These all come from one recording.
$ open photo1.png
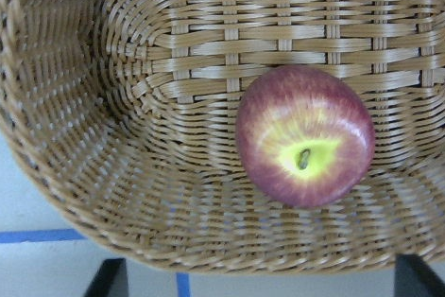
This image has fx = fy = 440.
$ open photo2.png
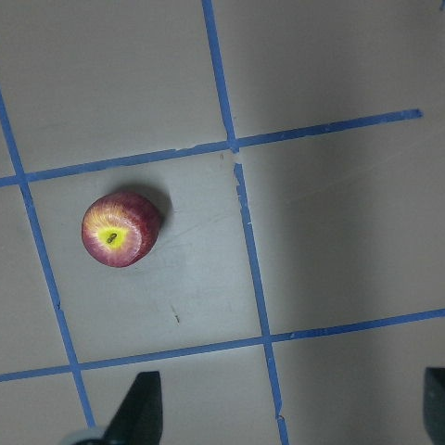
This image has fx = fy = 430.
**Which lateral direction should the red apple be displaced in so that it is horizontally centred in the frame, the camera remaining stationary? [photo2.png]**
Right

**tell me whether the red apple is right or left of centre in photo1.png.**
Right

